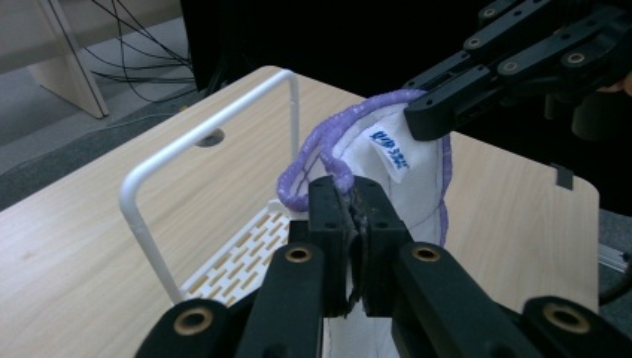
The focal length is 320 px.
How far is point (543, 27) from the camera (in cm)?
15.5
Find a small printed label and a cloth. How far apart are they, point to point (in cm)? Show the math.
Small printed label: at (382, 140), depth ≈ 13.8 cm
Cloth: at (361, 145), depth ≈ 13.5 cm
Difference in the image plane ≈ 1.0 cm
Depth difference = 13.8 - 13.5 = 0.3 cm
Straight-line distance = sqrt(difference in the image plane^2 + depth difference^2) = sqrt(1.0^2 + 0.3^2) = 1.0 cm
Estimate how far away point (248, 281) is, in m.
0.313
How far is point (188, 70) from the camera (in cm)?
189.1
